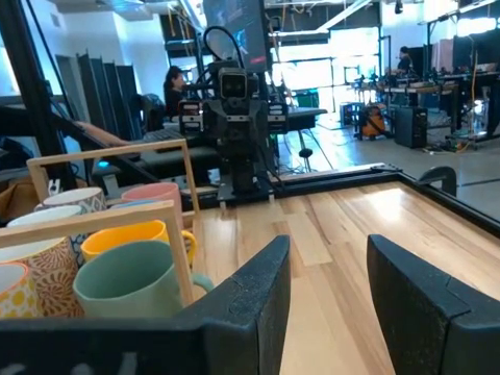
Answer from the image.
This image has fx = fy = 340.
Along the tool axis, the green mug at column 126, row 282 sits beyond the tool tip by 19.3 centimeters.
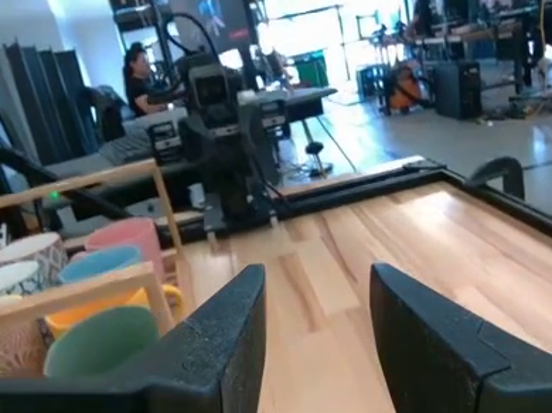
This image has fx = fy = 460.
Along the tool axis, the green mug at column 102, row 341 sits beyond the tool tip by 21.8 centimeters.
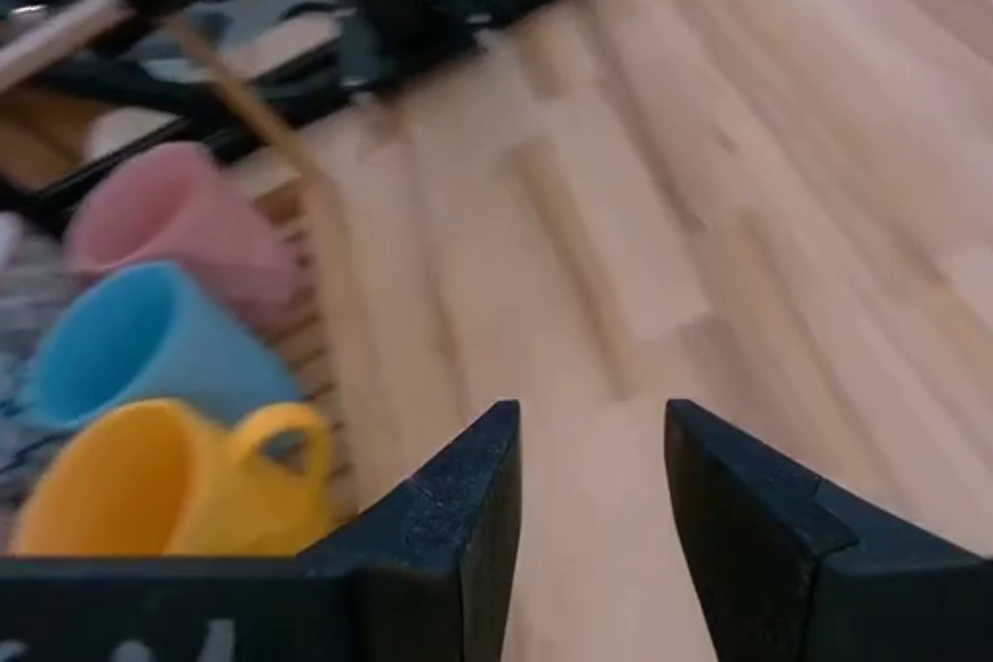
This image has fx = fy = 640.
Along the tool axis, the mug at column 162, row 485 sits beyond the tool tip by 14.5 centimeters.
